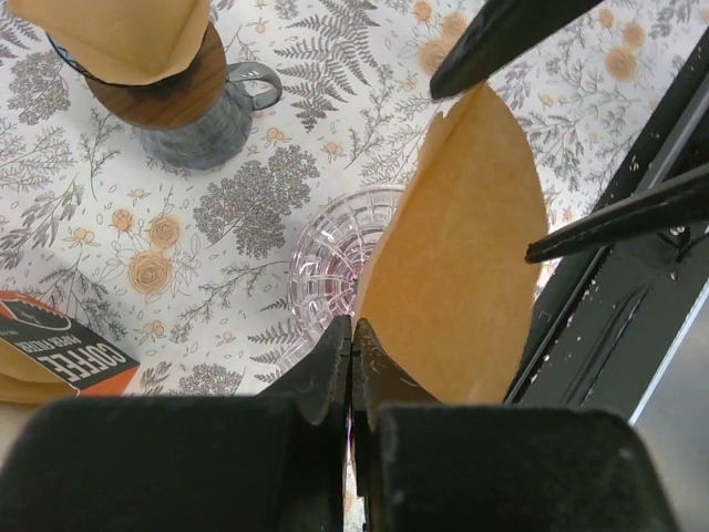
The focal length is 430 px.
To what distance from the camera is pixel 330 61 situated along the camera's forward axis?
44.1 centimetres

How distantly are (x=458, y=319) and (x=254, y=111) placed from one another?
1.162ft

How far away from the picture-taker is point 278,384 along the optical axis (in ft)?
0.281

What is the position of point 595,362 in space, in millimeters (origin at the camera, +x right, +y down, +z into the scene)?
(261, 101, 468)

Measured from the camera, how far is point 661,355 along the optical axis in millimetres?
479

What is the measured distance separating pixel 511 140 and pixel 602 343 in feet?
1.360

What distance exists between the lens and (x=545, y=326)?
0.465m

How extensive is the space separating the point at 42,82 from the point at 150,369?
285 mm

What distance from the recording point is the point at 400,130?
44.9cm

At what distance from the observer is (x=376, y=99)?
1.466 feet

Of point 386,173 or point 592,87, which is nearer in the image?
point 386,173

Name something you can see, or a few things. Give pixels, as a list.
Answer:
- glass dripper (324,253)

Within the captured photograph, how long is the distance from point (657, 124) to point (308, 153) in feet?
1.359

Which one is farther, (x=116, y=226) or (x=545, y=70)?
(x=545, y=70)

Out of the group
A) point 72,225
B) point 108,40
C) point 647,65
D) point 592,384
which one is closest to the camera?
point 108,40

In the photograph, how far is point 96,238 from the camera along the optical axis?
1.304 feet

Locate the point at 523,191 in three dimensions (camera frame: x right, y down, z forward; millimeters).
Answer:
(56, -26, 143)

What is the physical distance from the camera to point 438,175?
139 mm
